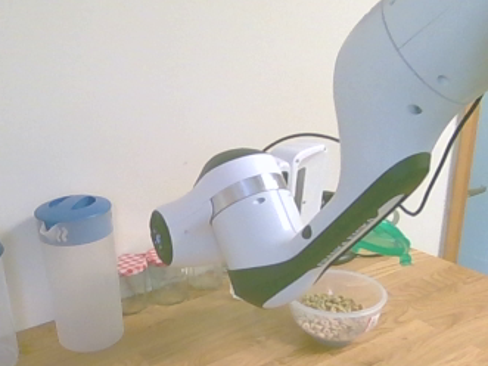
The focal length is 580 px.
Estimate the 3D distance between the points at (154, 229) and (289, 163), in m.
0.196
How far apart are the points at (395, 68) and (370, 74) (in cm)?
2.1
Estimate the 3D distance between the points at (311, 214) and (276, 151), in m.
0.110
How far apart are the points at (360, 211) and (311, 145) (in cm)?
27.1
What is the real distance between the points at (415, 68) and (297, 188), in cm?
34.8
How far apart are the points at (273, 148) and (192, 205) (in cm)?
17.8
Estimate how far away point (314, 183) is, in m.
0.792
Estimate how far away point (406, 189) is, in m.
0.498
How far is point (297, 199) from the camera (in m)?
0.789
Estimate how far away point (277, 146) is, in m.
0.767
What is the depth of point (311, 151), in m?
0.764
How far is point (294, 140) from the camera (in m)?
0.773
